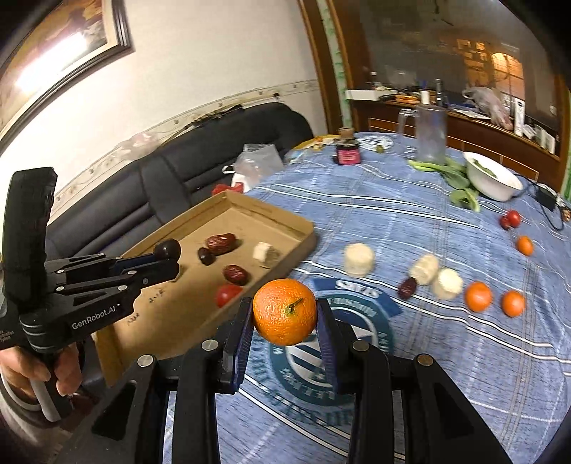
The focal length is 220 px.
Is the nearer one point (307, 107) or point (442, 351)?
point (442, 351)

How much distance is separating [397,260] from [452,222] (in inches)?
4.76

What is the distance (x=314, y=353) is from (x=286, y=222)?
0.180 meters

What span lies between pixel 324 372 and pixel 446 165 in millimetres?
506

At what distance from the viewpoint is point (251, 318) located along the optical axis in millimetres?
104

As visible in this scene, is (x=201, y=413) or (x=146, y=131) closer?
(x=201, y=413)

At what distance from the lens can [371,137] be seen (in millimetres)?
578

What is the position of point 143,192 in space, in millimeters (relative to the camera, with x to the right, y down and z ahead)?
(-679, -265, 903)

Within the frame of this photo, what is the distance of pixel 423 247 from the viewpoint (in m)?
0.244

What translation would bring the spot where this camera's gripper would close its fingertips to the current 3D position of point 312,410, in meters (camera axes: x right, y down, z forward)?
(0.024, 0.099, 0.014)

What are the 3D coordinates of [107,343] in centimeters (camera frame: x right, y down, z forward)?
(-22.2, 12.4, 19.1)

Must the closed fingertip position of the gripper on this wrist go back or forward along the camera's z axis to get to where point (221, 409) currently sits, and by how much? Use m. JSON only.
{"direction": "forward", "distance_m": 0.023}

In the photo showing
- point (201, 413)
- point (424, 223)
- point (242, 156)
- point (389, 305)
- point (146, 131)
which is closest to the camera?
point (201, 413)

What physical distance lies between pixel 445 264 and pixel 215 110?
4.578 ft

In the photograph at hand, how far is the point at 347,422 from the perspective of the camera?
0.128 meters

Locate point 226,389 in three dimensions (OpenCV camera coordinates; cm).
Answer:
(-1.9, 4.9, 6.2)

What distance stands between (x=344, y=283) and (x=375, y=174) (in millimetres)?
276

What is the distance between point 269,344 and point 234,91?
57.36 inches

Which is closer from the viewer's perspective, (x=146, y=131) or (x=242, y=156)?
(x=242, y=156)

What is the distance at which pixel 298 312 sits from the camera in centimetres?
10.0

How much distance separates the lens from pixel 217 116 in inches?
43.35

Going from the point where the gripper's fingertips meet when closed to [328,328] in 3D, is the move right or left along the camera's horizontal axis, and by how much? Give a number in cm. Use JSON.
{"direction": "right", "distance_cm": 1.9}

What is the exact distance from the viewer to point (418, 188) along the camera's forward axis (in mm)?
345

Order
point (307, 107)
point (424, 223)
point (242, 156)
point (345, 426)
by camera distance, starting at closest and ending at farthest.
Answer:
1. point (345, 426)
2. point (424, 223)
3. point (242, 156)
4. point (307, 107)

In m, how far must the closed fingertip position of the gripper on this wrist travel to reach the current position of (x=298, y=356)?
0.087

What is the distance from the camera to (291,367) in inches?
6.99

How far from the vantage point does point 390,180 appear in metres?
0.383
